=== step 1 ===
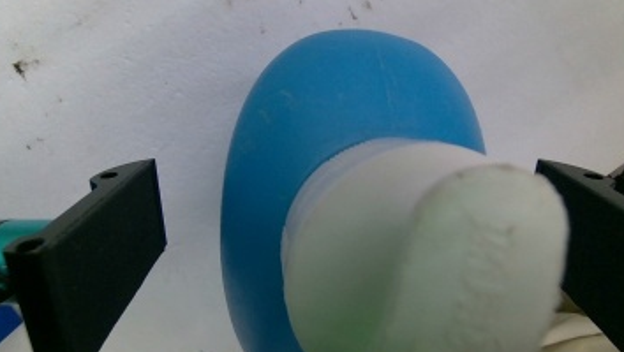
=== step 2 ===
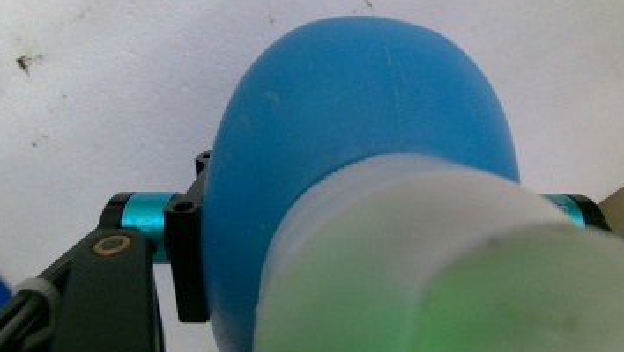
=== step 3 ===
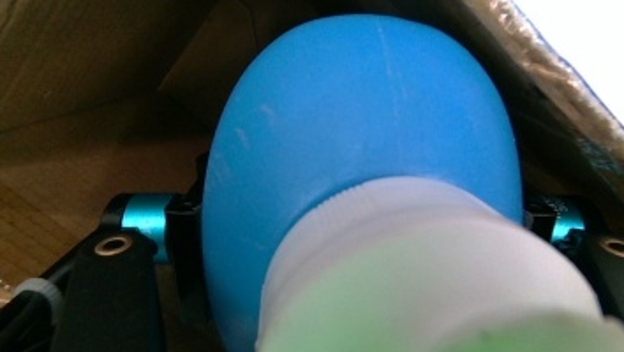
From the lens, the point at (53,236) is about 9cm away.
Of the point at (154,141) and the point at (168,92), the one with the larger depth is the point at (168,92).
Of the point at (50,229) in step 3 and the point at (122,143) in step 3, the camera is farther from the point at (122,143) in step 3.
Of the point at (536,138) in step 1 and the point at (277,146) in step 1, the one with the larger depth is the point at (536,138) in step 1.
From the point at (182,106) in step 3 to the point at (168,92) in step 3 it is 1cm.
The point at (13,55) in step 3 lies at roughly 8cm from the camera.
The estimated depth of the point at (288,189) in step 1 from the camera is 6cm.
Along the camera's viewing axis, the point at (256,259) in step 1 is 6cm out.
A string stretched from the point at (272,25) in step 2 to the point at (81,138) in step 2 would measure 12cm.
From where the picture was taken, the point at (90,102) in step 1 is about 21cm away.
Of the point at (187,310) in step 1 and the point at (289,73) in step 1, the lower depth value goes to the point at (289,73) in step 1.
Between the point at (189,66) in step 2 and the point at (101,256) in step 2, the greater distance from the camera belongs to the point at (189,66) in step 2.
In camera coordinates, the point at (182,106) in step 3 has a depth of 21cm.
